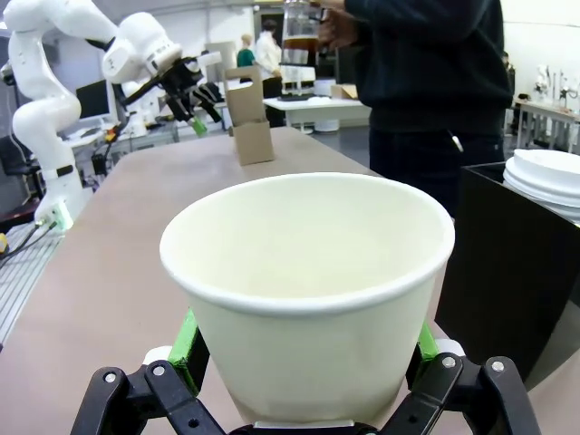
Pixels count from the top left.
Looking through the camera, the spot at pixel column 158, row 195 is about 61.7cm away.
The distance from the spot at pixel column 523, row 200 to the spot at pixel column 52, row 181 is 103.1cm.
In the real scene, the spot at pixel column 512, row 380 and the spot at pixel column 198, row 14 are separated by 708.6cm, point to point.
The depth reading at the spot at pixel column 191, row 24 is 549.7cm.
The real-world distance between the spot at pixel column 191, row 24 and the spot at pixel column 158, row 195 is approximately 647.0cm.
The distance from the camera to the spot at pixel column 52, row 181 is 77.3cm.
